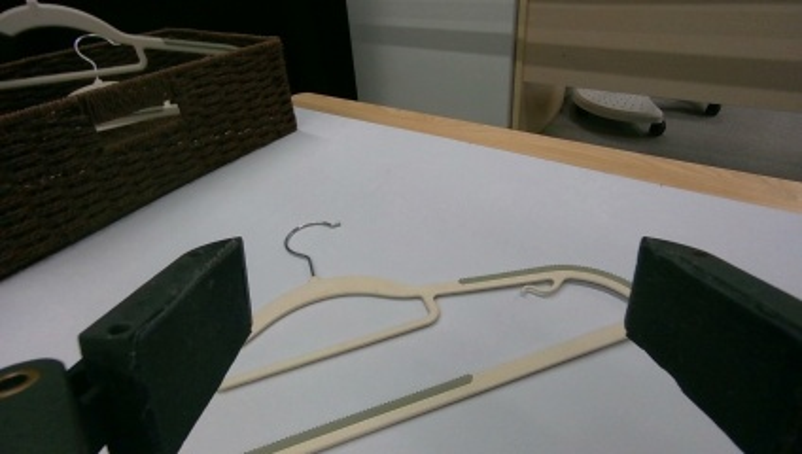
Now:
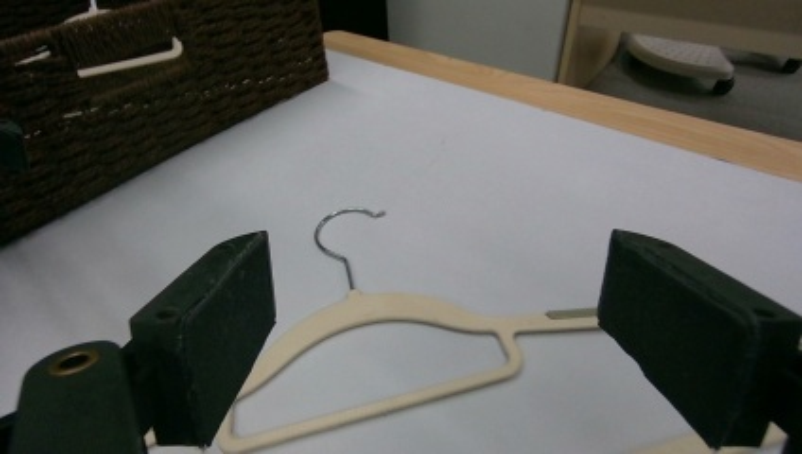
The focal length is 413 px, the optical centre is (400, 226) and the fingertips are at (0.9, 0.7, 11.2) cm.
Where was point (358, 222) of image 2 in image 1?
[319, 231]
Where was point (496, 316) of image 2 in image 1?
[421, 286]
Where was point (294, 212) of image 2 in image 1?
[267, 228]
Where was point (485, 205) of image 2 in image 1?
[420, 213]
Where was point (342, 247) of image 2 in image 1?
[306, 249]
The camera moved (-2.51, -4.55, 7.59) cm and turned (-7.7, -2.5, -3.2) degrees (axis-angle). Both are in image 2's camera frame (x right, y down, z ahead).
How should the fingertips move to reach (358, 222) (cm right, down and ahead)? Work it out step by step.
In image 1: (319, 231)
Lens distortion: small
With the camera's turn undone = (319, 231) rotated by (7.7, 2.5, 3.2) degrees = (338, 171)
Shift in y = 171 - 222 = -51 px
Pixels from centre = 171 - 226 = -55 px
Depth = (focal length * move down - pixels from centre * move ahead) / shift = (413 * (-4.55) - (-55) * 7.59) / (-51) = (-1879.15 - (-417.45)) / (-51) = -1461.7 / (-51) = 28.7 cm
Right of the camera = (x - centre x) * depth / focal length = (358 - 400) * 28.7 / 413 = -2.9 cm
Down from the camera = (y - centre y) * depth / focal length = (222 - 226) * 28.7 / 413 = -0.3 cm
From the fingertips = (right, down, depth) - fingertips = (-2.9, -0.3, 28.7) - (0.9, 0.7, 11.2) = (-3.8, -1.0, 17.5) cm
Between the fingers? no
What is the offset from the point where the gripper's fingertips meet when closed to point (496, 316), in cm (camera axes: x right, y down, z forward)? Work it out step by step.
In image 1: (421, 286)
Lens distortion: small
With the camera's turn undone = (421, 286) rotated by (7.7, 2.5, 3.2) degrees = (437, 232)
Shift in y = 232 - 316 = -84 px
Pixels from centre = 232 - 226 = 6 px
Depth = (focal length * move down - pixels from centre * move ahead) / shift = (413 * (-4.55) - 6 * 7.59) / (-84) = (-1879.15 - 45.54) / (-84) = -1924.69 / (-84) = 22.9 cm
Right of the camera = (x - centre x) * depth / focal length = (496 - 400) * 22.9 / 413 = 5.3 cm
Down from the camera = (y - centre y) * depth / focal length = (316 - 226) * 22.9 / 413 = 5.0 cm
From the fingertips = (right, down, depth) - fingertips = (5.3, 5.0, 22.9) - (0.9, 0.7, 11.2) = (4.4, 4.3, 11.7) cm
Between the fingers? no
